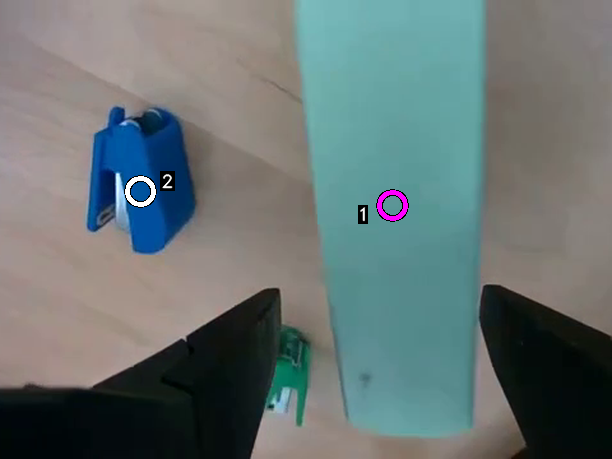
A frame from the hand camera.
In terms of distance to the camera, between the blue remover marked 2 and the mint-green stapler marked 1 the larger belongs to the blue remover.
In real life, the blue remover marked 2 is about 4 cm long.
